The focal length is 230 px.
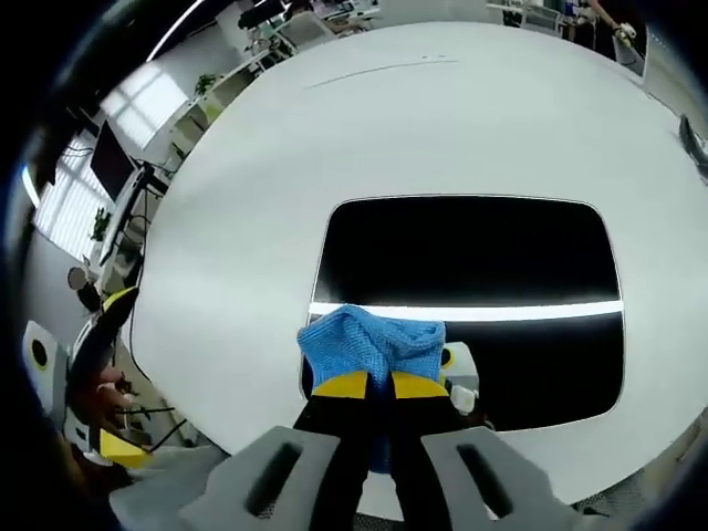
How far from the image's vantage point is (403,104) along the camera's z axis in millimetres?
233

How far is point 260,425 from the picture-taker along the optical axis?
14.2cm

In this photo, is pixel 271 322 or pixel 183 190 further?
pixel 183 190

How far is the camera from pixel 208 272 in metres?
0.22

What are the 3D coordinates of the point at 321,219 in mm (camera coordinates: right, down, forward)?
(-40, -43, 195)

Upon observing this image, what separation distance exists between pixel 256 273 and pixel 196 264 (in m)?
0.12

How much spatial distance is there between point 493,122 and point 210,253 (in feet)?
1.17

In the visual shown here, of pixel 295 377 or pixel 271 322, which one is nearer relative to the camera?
pixel 295 377

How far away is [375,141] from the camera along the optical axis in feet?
0.71

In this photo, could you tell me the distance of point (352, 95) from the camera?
0.28m

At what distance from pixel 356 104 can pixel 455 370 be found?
1.066 feet

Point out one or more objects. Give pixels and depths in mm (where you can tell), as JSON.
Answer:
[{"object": "white round table", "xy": [254, 166], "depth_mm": 273}, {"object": "blue cleaning cloth", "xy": [371, 337], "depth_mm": 106}, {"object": "dark rectangular mirror", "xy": [465, 254]}]

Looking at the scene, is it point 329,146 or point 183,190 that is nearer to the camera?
point 329,146

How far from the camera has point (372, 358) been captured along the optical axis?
0.10 metres

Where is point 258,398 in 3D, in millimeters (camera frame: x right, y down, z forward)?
(-88, 104, 151)

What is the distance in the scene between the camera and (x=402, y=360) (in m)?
0.11

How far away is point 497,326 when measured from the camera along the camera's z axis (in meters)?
0.12

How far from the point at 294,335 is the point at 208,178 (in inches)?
13.97
